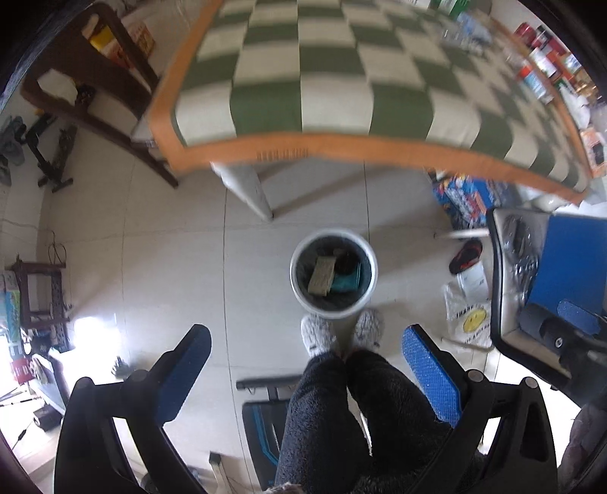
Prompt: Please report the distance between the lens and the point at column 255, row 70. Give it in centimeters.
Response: Approximately 19.2 cm.

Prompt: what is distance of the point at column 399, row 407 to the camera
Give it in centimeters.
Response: 39.0 cm, roughly.

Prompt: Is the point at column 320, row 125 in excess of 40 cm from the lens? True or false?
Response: False.

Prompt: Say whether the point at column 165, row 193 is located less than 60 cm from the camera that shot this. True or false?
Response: False.

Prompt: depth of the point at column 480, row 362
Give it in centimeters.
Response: It's roughly 89.9 cm from the lens.

